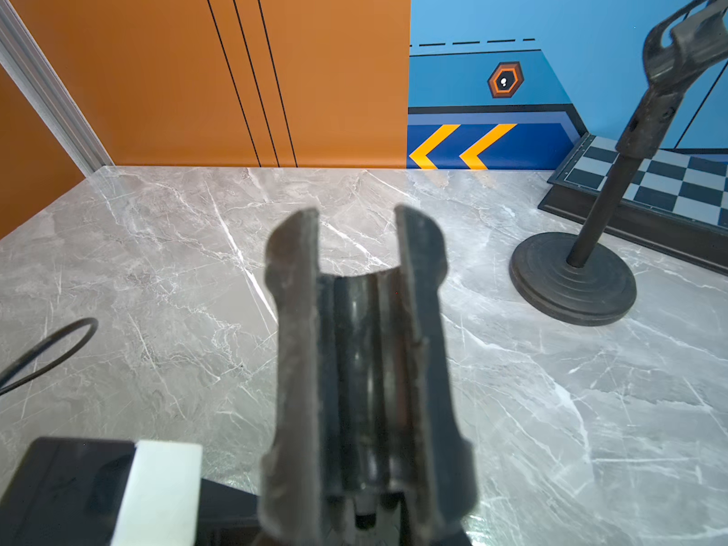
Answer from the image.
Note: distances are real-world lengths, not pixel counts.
Euclidean the spot at pixel (405, 254)–the spot at pixel (484, 124) - 0.484 metres
Euclidean the spot at pixel (541, 76)–the spot at pixel (553, 22) - 0.057 metres
Euclidean the spot at pixel (602, 135)–the spot at pixel (473, 281) - 0.338 metres
the spot at pixel (484, 124) distance from lens - 0.470 metres
the spot at pixel (541, 76) camera distance - 0.416 metres
camera-to-spot at pixel (602, 135) distance - 0.457 metres
distant one of the spot at pixel (473, 281), the spot at pixel (196, 124) - the spot at pixel (196, 124)
the spot at pixel (553, 22) distance to camera - 0.376 metres
